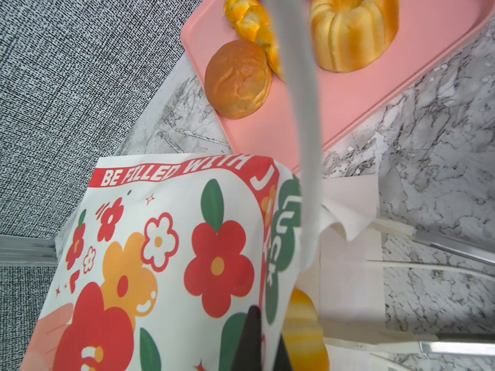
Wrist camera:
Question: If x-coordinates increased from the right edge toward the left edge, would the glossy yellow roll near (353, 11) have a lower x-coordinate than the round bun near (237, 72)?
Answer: yes

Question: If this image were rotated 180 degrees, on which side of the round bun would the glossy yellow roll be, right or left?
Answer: left

